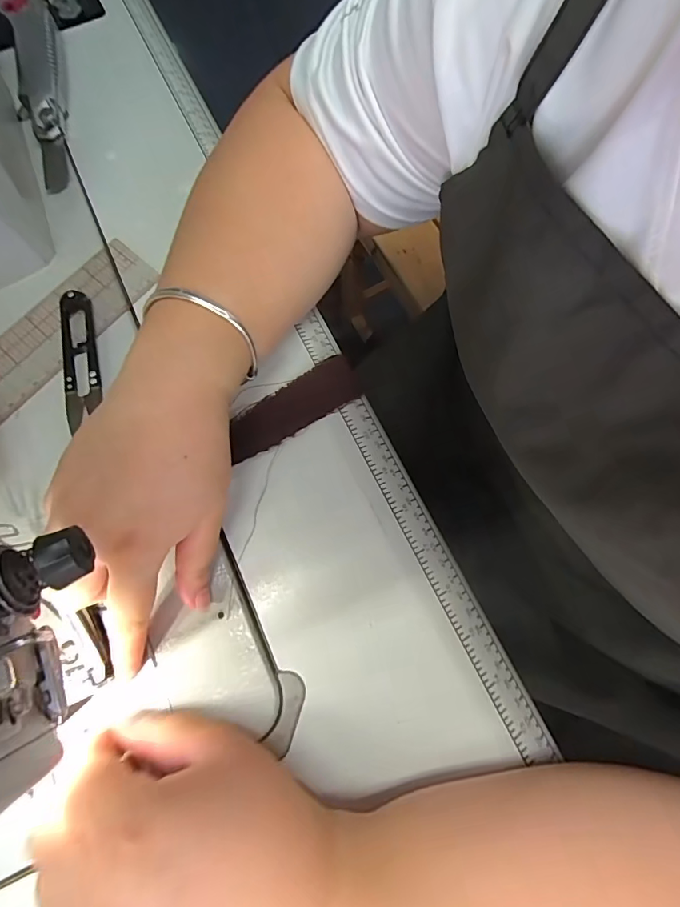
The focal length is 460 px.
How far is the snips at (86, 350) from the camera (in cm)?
29.8
